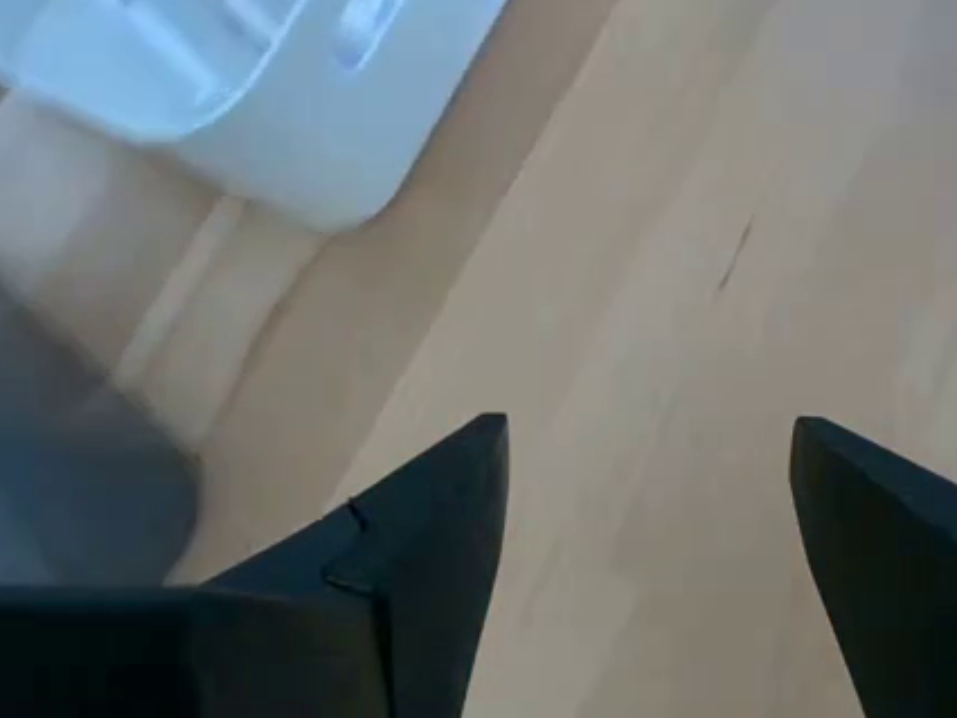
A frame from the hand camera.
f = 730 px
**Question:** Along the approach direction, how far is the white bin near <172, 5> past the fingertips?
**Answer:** 0.155 metres in the pointing direction.

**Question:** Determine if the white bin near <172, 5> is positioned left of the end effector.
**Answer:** Yep

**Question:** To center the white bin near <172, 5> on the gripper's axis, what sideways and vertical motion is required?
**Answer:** Go 0.142 metres left and 0.071 metres up.

